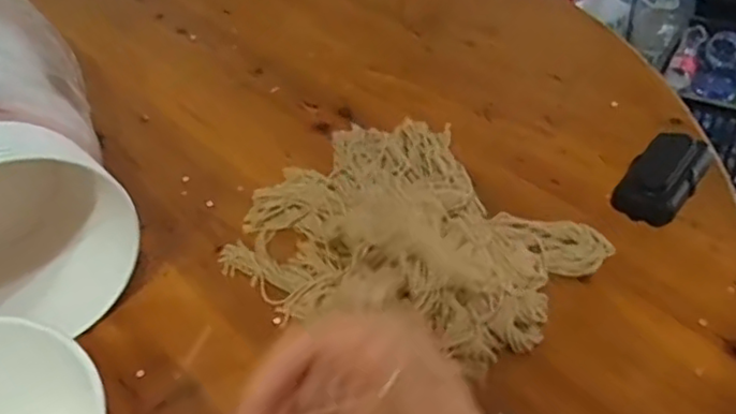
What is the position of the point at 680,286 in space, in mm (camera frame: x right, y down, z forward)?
(235, 60, 526)

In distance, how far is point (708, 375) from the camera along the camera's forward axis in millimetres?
466

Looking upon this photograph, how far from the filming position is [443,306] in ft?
1.599

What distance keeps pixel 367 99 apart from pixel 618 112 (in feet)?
0.824

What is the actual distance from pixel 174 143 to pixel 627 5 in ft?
5.139

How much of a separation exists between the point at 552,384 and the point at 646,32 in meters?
1.519

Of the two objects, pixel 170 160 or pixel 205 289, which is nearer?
pixel 205 289

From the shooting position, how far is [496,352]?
48.6 cm

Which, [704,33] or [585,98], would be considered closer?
[585,98]

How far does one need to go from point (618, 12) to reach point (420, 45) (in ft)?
4.375

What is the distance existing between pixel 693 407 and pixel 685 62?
4.158 feet

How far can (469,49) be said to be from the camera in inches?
30.98

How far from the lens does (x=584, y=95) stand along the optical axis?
0.704 metres

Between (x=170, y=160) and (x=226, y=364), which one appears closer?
(x=226, y=364)

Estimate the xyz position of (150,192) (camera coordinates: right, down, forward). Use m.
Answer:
(-0.204, -0.014, 0.659)

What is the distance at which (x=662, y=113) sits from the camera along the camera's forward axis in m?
0.678

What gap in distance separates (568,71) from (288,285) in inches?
15.43

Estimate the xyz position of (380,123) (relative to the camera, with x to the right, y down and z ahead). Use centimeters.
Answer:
(1.2, -8.4, 71.0)

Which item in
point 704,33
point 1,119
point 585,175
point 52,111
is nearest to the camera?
point 1,119

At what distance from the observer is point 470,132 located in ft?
2.213

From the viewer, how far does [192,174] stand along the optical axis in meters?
0.680

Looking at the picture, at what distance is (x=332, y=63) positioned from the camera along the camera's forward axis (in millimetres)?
796

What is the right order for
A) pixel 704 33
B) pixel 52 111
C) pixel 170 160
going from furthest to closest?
pixel 704 33, pixel 170 160, pixel 52 111
